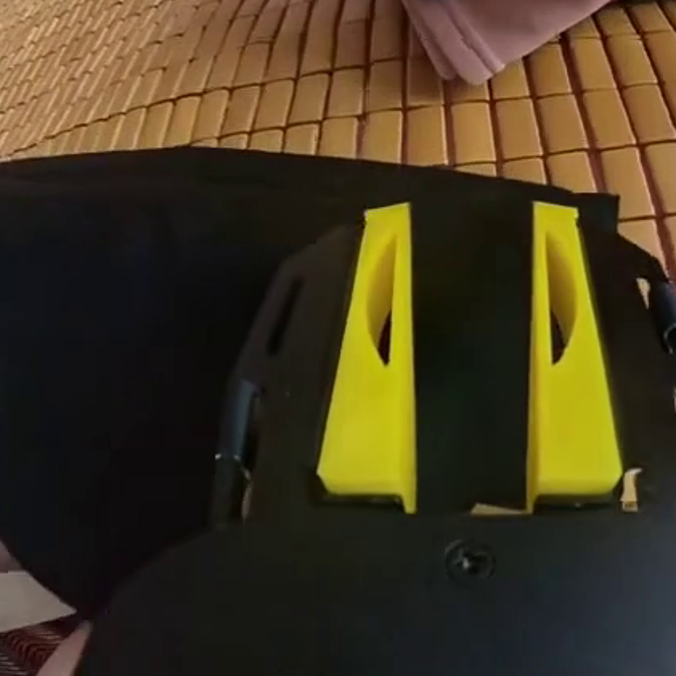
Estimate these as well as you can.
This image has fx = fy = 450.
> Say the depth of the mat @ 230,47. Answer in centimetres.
around 34.1 cm
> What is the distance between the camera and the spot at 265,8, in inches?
around 13.5 in
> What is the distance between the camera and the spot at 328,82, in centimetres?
around 29.2 cm
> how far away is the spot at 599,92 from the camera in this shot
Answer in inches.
around 8.4 in
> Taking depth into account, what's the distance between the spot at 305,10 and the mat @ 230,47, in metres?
around 0.075 m
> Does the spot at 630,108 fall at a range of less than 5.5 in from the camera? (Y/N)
N
